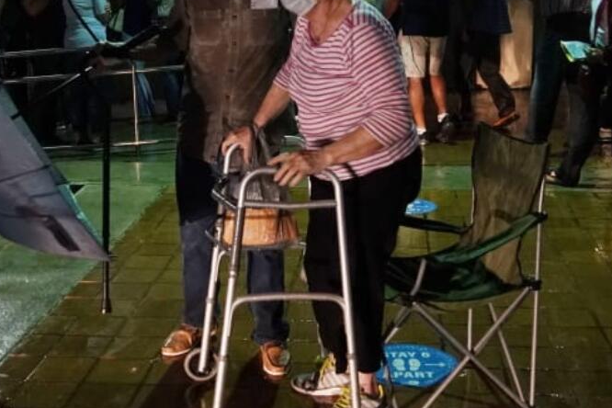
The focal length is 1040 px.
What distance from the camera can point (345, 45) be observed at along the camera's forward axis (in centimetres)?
354

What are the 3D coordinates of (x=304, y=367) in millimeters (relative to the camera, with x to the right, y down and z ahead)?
(-8, 704, 4570)

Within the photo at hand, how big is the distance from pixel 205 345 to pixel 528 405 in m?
1.33

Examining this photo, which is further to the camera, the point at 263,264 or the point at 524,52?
the point at 524,52

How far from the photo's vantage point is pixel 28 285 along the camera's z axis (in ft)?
18.6

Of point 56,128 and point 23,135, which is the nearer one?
point 23,135

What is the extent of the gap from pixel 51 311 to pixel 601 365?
8.66ft

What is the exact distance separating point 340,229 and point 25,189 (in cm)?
112

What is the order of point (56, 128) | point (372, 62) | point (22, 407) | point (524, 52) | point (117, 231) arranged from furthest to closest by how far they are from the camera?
point (524, 52) > point (56, 128) > point (117, 231) > point (22, 407) > point (372, 62)

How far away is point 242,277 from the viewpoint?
5665 mm

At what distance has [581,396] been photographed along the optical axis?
4262 millimetres

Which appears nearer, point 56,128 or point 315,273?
point 315,273

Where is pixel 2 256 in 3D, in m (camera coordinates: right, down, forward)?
(-1.84, 0.32, 6.25)

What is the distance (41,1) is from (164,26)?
539 centimetres

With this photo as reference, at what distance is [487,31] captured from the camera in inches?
366

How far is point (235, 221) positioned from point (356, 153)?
0.47 metres

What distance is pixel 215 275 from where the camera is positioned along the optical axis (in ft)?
12.2

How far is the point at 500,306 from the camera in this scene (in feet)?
16.8

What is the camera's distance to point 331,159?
3470 millimetres

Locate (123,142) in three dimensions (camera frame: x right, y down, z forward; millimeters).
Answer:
(-1699, -568, 9623)

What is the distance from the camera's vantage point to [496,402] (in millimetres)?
4217

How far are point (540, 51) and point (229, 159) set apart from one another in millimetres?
4689

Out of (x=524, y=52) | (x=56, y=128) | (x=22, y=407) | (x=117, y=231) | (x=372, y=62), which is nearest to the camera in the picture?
(x=372, y=62)
